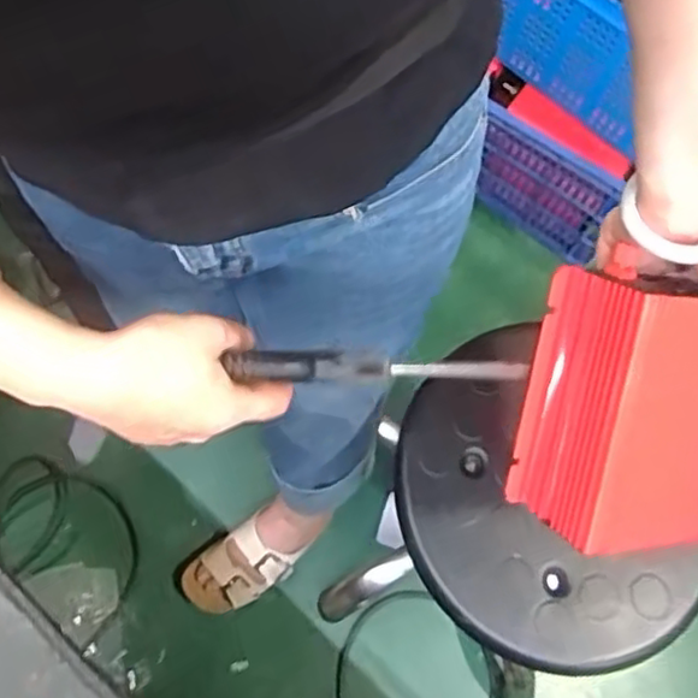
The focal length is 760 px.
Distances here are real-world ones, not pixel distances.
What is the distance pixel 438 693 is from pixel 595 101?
83.8 centimetres

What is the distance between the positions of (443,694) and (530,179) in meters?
0.762

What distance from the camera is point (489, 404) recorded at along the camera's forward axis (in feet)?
2.540

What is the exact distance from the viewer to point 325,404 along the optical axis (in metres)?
0.740

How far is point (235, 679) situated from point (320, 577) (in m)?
0.167

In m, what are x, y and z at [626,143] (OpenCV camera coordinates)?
(0.389, -0.290, 1.018)

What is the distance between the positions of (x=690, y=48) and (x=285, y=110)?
220 mm

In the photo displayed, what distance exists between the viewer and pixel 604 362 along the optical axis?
0.479 m

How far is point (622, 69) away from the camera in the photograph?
0.916m

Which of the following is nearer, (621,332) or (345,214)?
(345,214)

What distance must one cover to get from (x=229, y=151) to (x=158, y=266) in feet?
0.766

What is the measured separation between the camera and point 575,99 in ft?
3.361

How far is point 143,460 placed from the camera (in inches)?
46.91

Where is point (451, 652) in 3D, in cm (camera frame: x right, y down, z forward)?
(14.6, 40.9, 114.4)

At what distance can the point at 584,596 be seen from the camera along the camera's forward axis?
0.737m

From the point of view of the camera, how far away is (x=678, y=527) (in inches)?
20.68

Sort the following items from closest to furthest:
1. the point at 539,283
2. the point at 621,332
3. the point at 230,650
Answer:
the point at 621,332
the point at 230,650
the point at 539,283

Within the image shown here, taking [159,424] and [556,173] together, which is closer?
[159,424]

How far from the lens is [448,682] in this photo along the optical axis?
112.9cm

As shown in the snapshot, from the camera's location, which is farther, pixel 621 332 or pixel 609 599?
pixel 609 599

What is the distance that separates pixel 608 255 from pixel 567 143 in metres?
0.643

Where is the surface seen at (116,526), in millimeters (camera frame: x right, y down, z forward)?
(-332, 242, 1160)

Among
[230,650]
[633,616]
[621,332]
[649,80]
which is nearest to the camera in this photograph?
[649,80]
